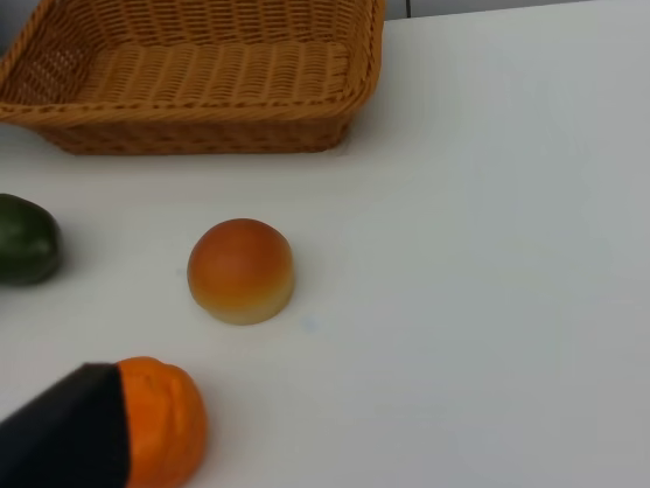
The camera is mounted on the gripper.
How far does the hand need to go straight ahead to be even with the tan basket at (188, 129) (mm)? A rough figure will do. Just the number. 419
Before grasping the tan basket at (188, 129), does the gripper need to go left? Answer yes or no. yes
